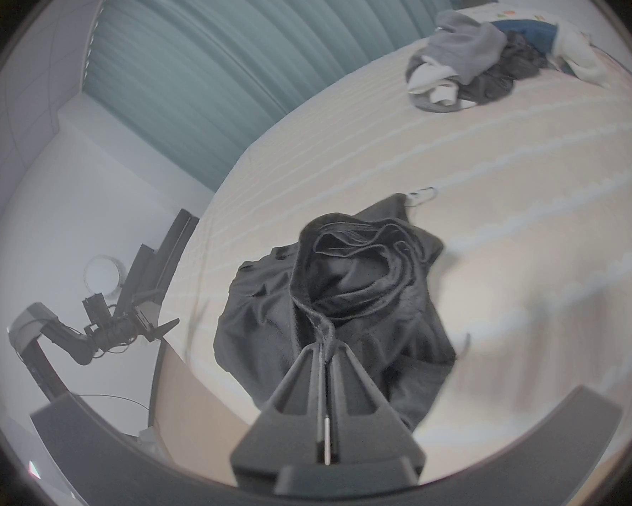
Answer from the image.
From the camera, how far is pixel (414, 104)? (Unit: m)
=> 0.25
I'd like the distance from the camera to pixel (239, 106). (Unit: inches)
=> 51
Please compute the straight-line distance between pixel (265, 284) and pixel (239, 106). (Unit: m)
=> 1.82
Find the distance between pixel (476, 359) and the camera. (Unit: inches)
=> 4
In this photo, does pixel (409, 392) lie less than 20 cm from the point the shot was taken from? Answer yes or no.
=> yes
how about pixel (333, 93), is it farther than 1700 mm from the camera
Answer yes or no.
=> no
